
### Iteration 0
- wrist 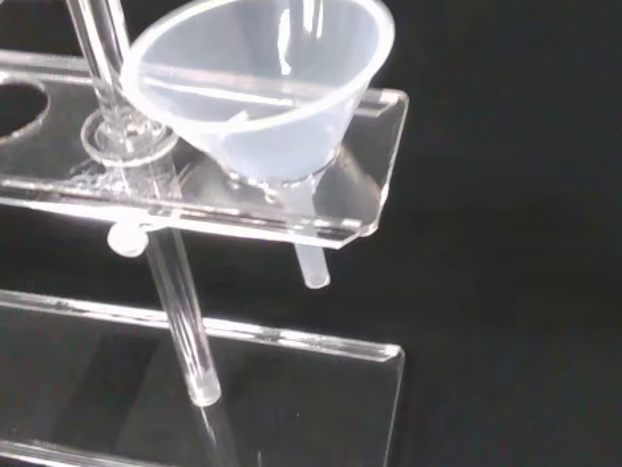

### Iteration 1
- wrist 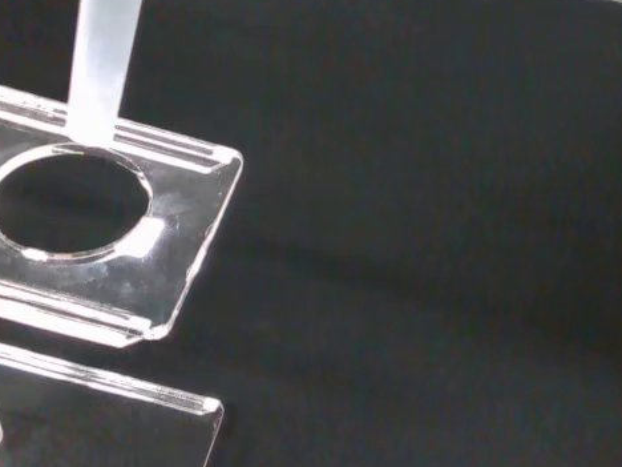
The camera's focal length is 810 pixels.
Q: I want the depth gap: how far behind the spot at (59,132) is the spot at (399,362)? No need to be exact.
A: 0.19 m more distance.
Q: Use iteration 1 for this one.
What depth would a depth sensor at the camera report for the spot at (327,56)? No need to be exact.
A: Around 0.62 m.
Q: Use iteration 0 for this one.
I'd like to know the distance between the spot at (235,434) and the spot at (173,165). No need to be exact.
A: About 0.18 m apart.
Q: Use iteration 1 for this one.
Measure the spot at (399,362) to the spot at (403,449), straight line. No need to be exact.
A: About 0.05 m.
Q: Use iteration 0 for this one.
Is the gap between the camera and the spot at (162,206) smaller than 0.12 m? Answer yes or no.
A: No.
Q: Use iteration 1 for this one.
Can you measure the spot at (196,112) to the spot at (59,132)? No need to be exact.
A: 0.30 m or so.
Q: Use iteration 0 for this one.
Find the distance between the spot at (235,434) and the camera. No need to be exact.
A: 0.42 m or so.
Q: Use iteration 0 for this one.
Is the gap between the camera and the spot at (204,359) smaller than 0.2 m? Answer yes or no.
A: No.
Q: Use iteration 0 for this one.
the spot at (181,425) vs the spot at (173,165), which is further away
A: Probably the spot at (181,425).
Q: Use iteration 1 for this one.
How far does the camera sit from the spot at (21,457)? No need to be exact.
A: Approximately 0.38 m.
